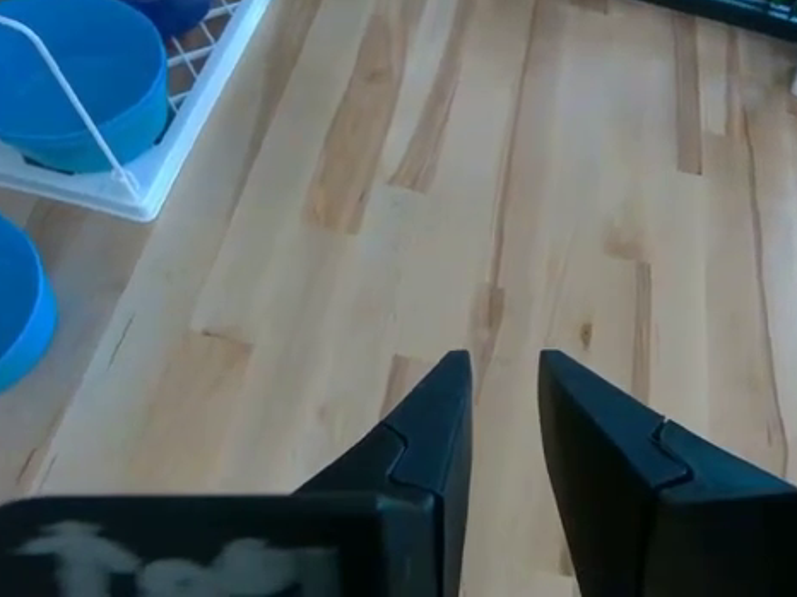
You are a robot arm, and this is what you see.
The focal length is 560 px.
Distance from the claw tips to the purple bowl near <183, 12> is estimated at 42 cm.
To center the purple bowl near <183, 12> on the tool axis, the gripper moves 22 cm left and 10 cm up.
